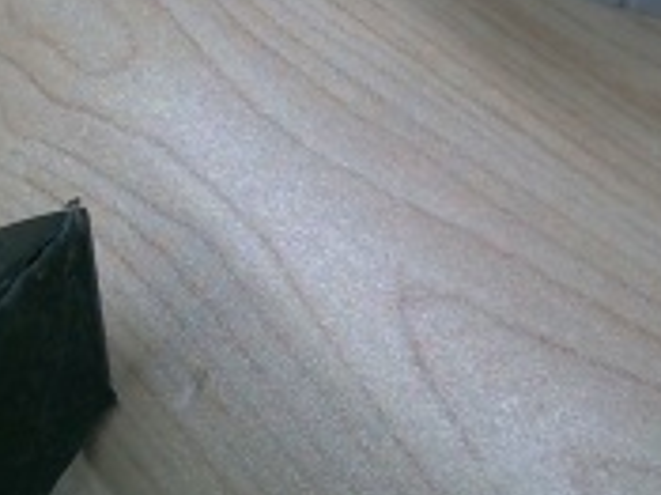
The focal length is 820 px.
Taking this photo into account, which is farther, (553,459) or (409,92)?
(409,92)

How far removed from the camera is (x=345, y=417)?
0.315ft

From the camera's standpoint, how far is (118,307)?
0.10 metres

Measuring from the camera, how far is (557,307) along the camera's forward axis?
0.321 ft

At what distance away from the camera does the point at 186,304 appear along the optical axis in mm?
104

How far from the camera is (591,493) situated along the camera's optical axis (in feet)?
0.29

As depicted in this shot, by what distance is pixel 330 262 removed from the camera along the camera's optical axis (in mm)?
104

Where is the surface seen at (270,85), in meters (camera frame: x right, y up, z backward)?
(-0.008, 0.023, -0.115)

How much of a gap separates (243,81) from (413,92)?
0.95 inches

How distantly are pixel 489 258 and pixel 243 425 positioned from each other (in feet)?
0.12

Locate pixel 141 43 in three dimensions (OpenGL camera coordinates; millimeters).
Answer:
(-27, 30, -121)

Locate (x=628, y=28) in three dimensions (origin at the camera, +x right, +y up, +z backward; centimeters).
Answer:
(4.3, 3.2, -11.3)

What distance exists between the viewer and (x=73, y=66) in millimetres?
120

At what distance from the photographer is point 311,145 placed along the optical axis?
0.363 feet

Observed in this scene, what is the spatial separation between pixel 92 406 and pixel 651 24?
89 mm

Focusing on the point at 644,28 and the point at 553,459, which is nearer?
the point at 553,459

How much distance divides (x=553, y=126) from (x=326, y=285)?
37 mm

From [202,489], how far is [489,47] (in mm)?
69

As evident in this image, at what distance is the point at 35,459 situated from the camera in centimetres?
7.7
